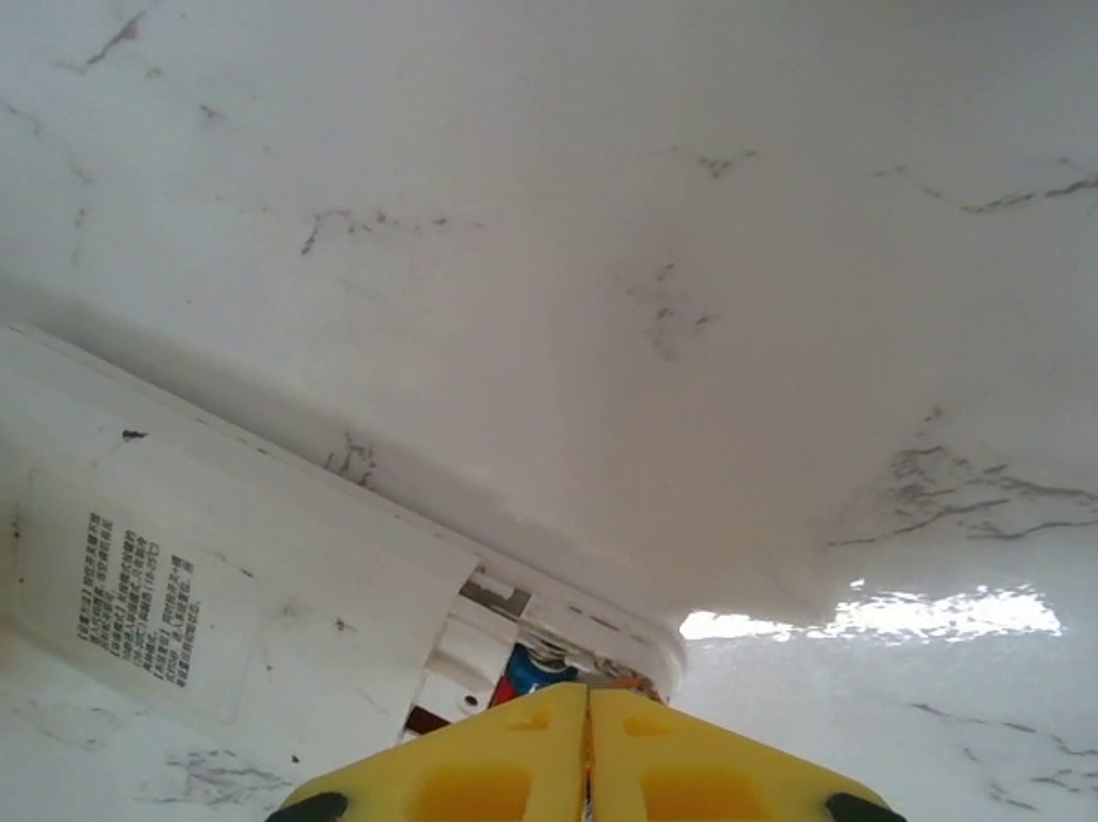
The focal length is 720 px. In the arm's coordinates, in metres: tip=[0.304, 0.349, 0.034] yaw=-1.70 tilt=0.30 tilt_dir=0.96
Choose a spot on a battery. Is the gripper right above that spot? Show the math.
Battery: pixel (519, 671)
Going straight down, the gripper lands at: (617, 655)
Offset right in the picture ≈ -0.014 m
Offset up in the picture ≈ -0.001 m
Picture right, in the arm's axes = (cos(yaw), sin(yaw)) = (cos(-1.70), sin(-1.70)) = (-0.129, -0.992)
Picture up, in the arm's axes = (-sin(yaw), cos(yaw)) = (0.992, -0.129)
Move = offset right × picture right + offset up × picture up = -0.014 × (-0.129, -0.992) + (-0.001) × (0.992, -0.129) = (0.001, 0.014) m
New position = tip + move = (0.304, 0.349) + (0.001, 0.014) = (0.305, 0.363) m
Distance to move = √(0.001² + 0.014²) = 0.014 m
Lined up (within 0.02 m)? 0.014 < 0.02, so yes
